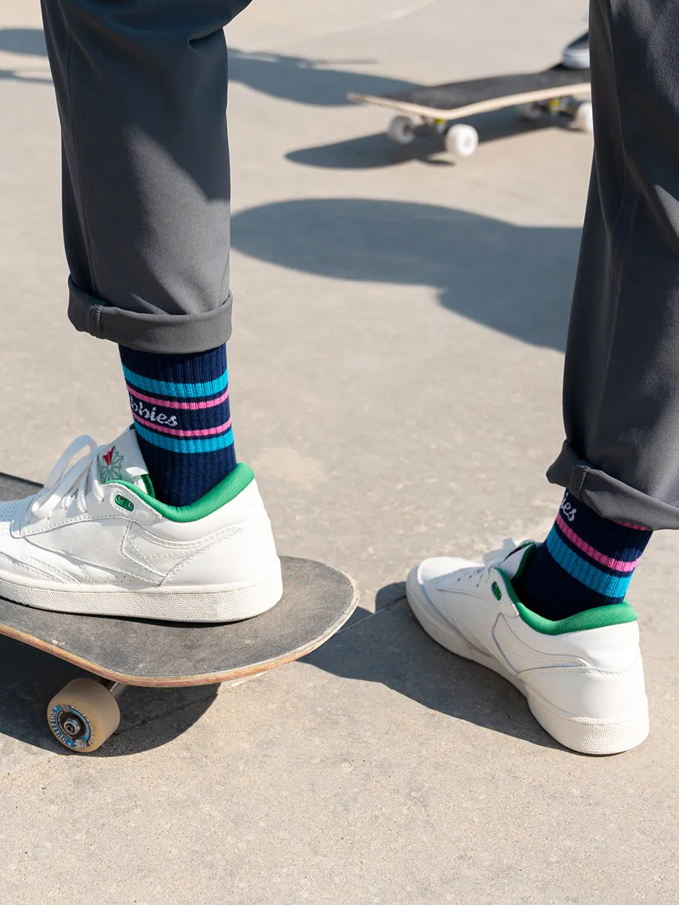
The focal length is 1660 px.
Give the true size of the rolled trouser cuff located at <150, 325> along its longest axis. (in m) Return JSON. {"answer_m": 0.13}
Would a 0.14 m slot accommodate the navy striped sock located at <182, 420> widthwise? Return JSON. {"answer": true}
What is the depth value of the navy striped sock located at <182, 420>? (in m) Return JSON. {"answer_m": 1.36}
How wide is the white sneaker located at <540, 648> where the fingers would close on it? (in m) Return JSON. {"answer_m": 0.10}
